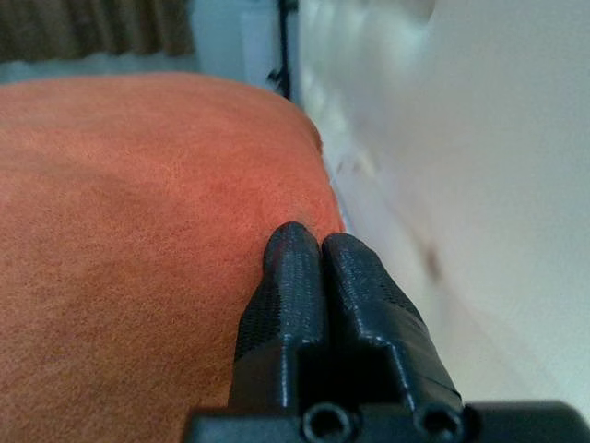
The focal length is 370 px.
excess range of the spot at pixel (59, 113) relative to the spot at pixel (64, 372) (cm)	8.9
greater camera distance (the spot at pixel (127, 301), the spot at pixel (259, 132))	spot at pixel (259, 132)
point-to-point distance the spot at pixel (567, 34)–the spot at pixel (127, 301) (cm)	16.1
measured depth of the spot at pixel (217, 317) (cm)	8.8
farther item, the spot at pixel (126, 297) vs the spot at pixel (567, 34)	spot at pixel (567, 34)
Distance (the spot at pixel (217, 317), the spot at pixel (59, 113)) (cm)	13.5
